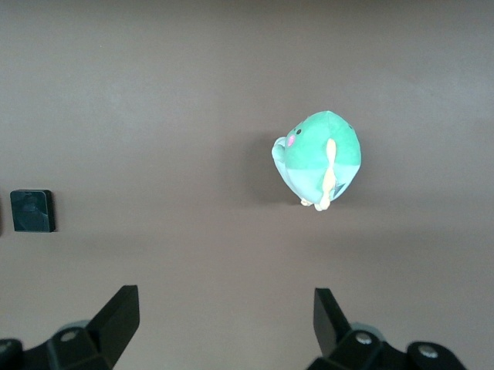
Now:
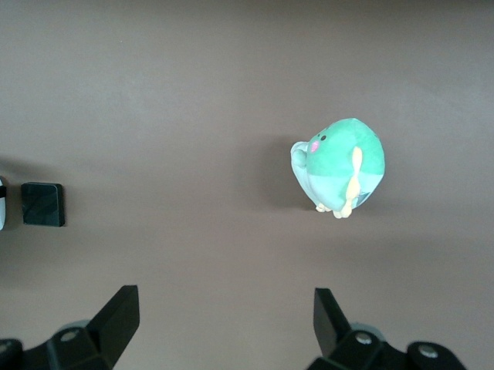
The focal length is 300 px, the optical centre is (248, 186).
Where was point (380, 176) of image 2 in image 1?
[357, 166]
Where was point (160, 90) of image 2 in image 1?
[142, 93]
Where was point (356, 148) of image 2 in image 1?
[330, 140]
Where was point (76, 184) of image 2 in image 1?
[64, 189]
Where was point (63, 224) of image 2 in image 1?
[54, 230]
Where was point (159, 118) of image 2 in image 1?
[142, 120]
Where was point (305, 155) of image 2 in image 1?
[283, 150]
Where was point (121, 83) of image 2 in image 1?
[103, 87]
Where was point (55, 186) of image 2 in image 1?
[44, 192]
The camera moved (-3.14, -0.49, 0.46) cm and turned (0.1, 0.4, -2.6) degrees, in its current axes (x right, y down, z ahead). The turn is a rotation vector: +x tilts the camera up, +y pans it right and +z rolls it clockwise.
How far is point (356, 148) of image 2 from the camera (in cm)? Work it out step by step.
Same point in image 1: (330, 140)
Lens distortion: small
Corrected for the turn = (330, 140) rotated by (-0.1, -0.4, 2.6) degrees = (330, 144)
Parallax in x = 330 - 356 = -26 px
Pixels from centre = 330 - 248 = 82 px
Depth = (focal length * move right - pixels from centre * move ahead) / parallax = (300 * (-3.14) - 82 * 0.46) / (-26) = (-942 - 37.72) / (-26) = -979.72 / (-26) = 37.7 cm
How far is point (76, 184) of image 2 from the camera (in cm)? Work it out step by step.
Same point in image 1: (64, 189)
Lens distortion: small
Corrected for the turn = (64, 189) rotated by (-0.1, -0.4, 2.6) degrees = (61, 181)
Parallax in x = 61 - 76 = -15 px
Pixels from centre = 61 - 248 = -187 px
Depth = (focal length * move right - pixels from centre * move ahead) / parallax = (300 * (-3.14) - (-187) * 0.46) / (-15) = (-942 - (-86.02)) / (-15) = -855.98 / (-15) = 57.1 cm
